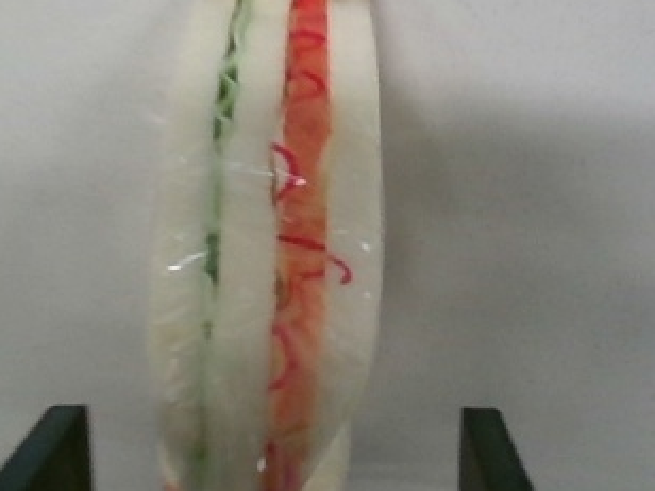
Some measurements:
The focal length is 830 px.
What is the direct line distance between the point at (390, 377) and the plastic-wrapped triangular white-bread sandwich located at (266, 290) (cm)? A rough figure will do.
Around 10 cm, point to point.
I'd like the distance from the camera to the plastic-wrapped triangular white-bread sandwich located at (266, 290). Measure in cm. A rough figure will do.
Roughly 17 cm.
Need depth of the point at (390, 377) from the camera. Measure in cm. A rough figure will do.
Roughly 26 cm from the viewpoint.
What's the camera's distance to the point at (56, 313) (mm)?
258 mm.
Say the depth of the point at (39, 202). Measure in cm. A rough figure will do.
It's about 25 cm away.
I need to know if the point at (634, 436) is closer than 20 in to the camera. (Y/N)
Y.
